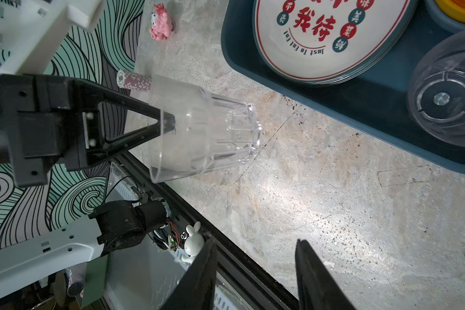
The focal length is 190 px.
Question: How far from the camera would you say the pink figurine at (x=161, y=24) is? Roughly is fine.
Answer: 42 cm

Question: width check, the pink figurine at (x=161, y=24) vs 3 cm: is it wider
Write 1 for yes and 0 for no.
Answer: 1

